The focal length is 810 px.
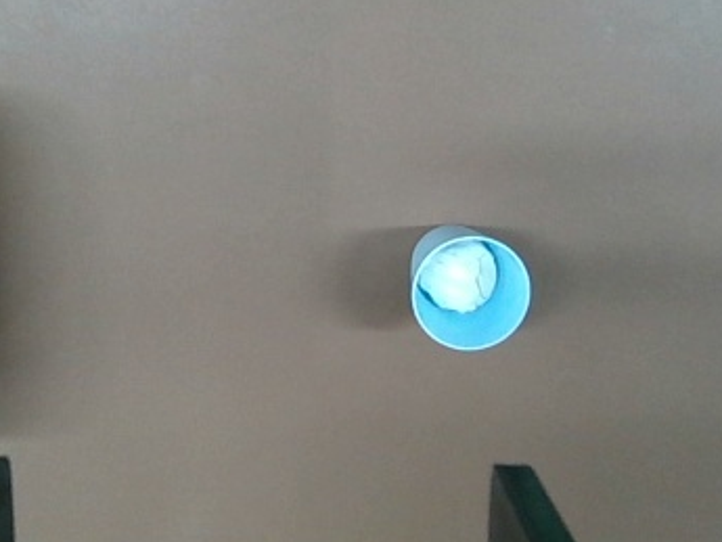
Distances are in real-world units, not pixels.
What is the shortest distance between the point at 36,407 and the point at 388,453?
278mm

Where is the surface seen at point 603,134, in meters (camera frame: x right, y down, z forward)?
(0.176, -0.100, 0.596)

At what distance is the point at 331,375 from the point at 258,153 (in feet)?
0.592

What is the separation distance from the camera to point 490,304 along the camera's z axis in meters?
0.576

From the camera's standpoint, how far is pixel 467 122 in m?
0.588

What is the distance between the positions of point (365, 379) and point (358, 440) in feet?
0.167

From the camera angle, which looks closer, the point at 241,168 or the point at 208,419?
the point at 241,168

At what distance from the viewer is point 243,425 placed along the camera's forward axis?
0.643 m

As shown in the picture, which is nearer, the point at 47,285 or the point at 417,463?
the point at 47,285

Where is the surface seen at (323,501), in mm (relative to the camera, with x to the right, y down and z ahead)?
(-31, 182, 664)

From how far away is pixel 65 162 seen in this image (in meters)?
0.578

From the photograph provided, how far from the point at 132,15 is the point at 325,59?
5.53 inches

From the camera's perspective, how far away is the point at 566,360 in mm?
643

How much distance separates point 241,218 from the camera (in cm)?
59.8

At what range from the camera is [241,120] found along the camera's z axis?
578 millimetres

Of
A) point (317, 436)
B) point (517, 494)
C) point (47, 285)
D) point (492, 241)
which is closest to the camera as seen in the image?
point (517, 494)

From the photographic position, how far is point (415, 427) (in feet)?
2.136

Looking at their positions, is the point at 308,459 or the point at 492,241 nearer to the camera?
the point at 492,241

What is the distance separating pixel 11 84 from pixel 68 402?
248mm

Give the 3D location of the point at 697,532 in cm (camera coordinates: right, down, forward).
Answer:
(27.0, 20.9, 69.0)

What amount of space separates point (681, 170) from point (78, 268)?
454 millimetres

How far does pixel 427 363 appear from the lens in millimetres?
637

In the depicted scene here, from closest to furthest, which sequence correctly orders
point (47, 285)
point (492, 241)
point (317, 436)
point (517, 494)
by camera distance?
1. point (517, 494)
2. point (492, 241)
3. point (47, 285)
4. point (317, 436)
